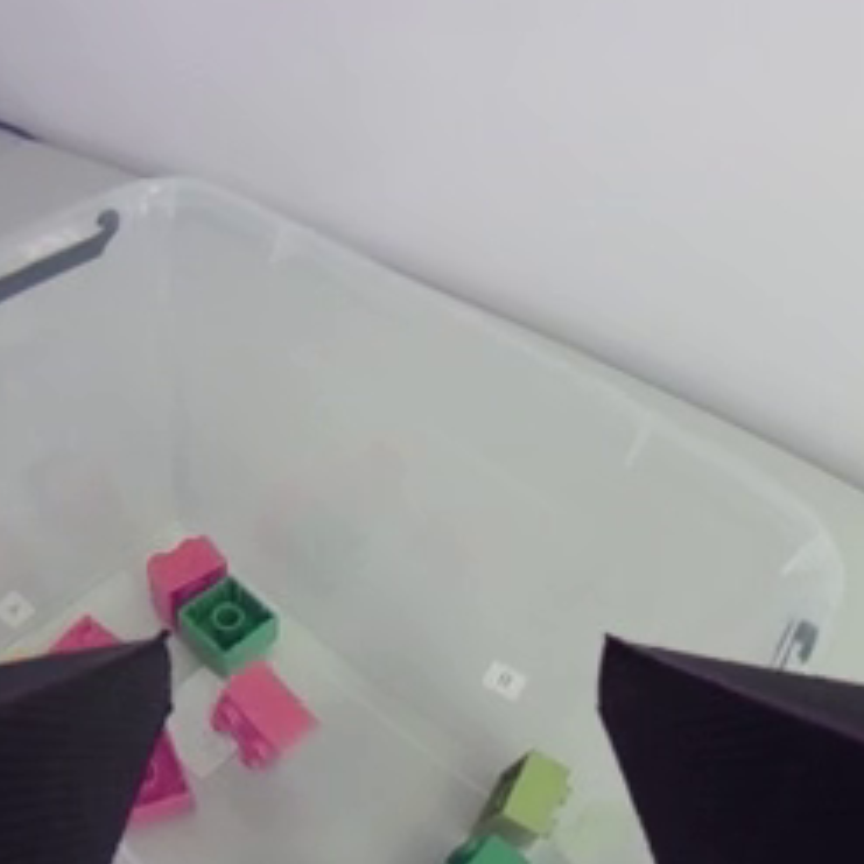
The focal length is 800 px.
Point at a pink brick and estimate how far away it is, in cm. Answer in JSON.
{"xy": [260, 715], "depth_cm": 29.9}
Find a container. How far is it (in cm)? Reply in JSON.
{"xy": [159, 376], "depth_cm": 33.5}
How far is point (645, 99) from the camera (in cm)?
43.1
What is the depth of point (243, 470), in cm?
33.7
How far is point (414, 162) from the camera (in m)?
0.545
